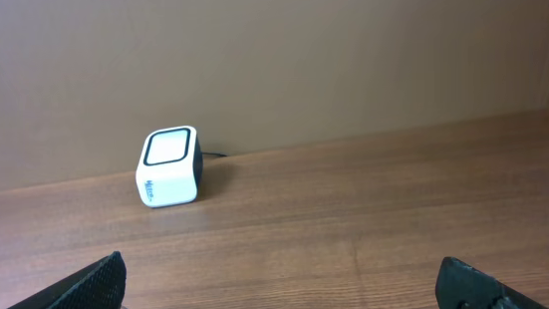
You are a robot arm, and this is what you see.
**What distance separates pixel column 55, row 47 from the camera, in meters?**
0.556 meters

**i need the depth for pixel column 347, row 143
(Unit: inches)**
24.1 inches

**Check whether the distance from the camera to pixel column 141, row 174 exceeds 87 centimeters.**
no

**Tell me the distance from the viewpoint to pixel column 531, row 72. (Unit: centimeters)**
57.9 centimeters

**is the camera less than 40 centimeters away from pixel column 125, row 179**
no

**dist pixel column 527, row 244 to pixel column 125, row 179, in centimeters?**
62.0 centimeters

